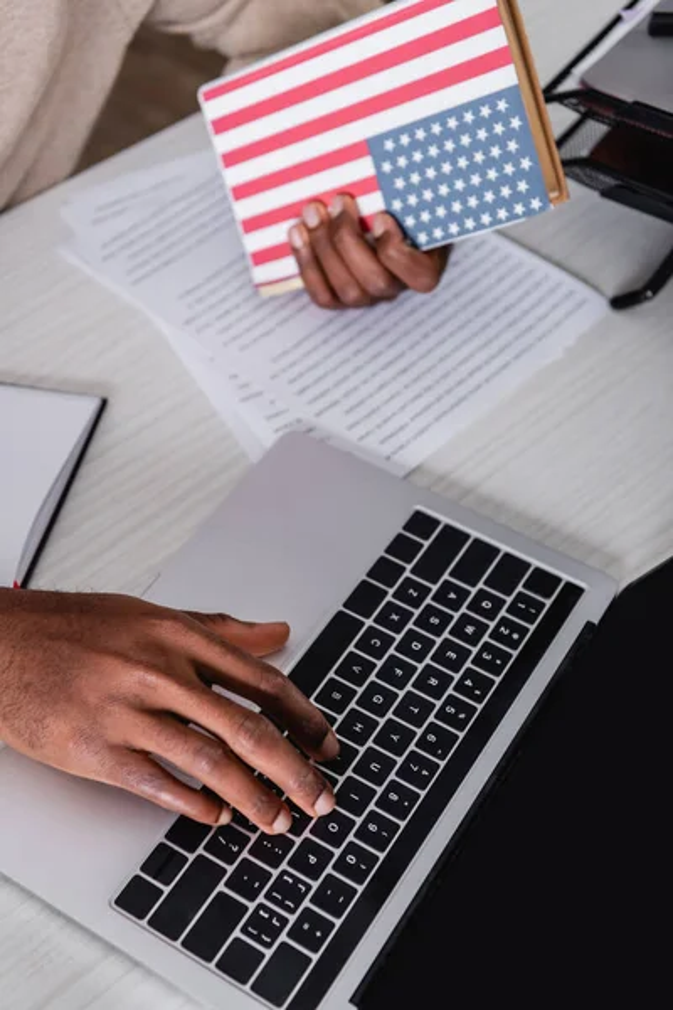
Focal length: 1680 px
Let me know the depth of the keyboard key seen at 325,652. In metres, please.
0.974
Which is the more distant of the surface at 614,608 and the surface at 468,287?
surface at 468,287
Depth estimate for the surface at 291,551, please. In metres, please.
1.021
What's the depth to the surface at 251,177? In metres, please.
1.180
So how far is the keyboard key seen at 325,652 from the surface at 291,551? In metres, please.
0.077
